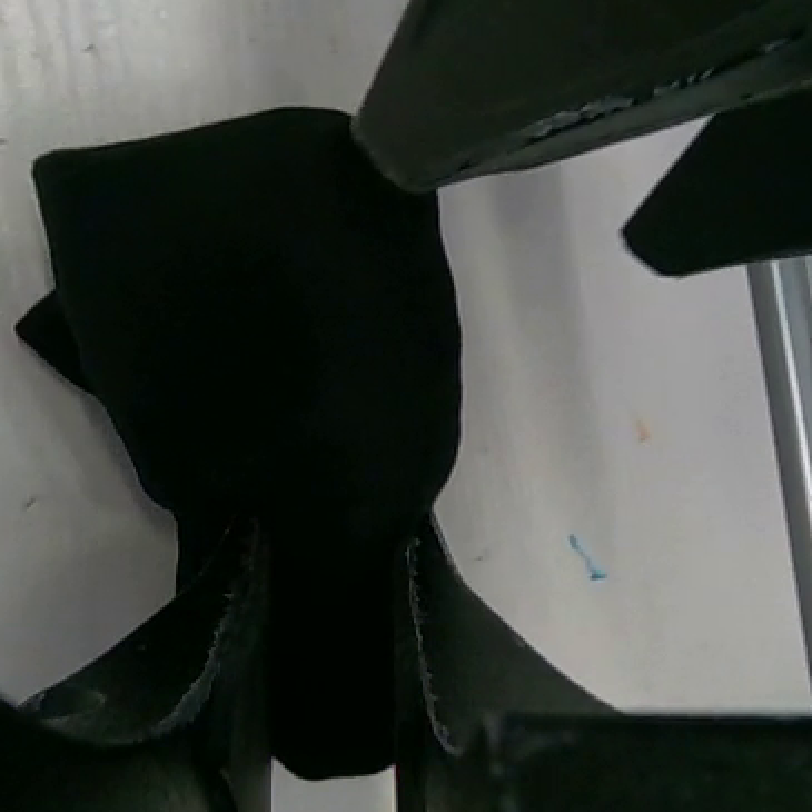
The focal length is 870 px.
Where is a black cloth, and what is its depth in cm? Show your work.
Position in the image: (252, 305)
Endpoints: (201, 127), (323, 774)
Span in the image = √((323 − 201)² + (774 − 127)²) = 658 px
Real span ≈ 9.4 cm
Depth = focal length × real span / span in the image = 870 × 9.4 / 658 = 12.4 cm
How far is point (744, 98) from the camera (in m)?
0.083
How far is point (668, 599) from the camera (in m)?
0.227
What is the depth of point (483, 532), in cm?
19.3
